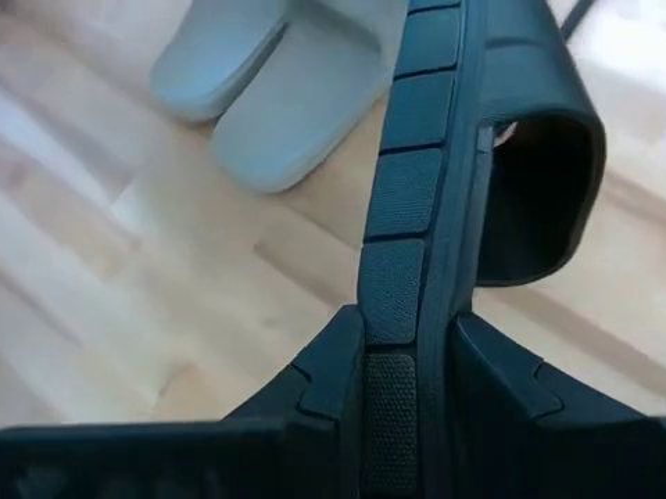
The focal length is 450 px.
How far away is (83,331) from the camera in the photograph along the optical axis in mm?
361

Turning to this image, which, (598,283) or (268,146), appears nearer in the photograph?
(598,283)

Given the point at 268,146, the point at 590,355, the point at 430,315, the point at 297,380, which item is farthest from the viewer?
the point at 268,146

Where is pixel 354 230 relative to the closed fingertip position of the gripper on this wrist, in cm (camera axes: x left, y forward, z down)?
(0.3, 22.8, -3.3)

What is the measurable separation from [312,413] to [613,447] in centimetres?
3.5

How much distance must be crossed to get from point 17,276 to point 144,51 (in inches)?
8.95

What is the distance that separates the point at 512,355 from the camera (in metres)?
0.08

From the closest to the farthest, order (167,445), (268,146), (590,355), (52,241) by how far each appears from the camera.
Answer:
(167,445)
(590,355)
(268,146)
(52,241)

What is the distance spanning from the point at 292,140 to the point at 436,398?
0.28m

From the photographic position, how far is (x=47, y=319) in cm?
37.2

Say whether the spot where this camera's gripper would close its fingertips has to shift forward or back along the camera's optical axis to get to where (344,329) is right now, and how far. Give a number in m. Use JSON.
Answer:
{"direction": "back", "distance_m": 0.019}

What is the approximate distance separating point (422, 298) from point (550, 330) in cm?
23.4

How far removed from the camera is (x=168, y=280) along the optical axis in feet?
1.18

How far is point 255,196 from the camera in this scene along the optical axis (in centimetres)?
36.3

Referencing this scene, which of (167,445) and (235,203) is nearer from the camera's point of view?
(167,445)

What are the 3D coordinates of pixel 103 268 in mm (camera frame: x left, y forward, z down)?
(182, 375, 15)

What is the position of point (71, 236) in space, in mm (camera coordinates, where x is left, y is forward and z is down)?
(216, 391, -11)

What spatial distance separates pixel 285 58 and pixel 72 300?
0.26m

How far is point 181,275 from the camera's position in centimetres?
35.7

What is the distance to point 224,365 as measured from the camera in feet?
1.08

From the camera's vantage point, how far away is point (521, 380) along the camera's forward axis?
6.7 centimetres

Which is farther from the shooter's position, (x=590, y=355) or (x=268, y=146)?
(x=268, y=146)

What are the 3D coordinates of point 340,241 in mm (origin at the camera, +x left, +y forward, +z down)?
(-6, 336, -6)

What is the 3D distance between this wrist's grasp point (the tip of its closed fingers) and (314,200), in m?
0.25

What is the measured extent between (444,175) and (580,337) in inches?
9.32

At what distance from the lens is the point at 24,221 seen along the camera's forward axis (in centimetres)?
40.6

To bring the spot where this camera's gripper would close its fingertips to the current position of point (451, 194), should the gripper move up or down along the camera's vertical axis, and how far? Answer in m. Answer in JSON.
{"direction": "up", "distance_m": 0.031}
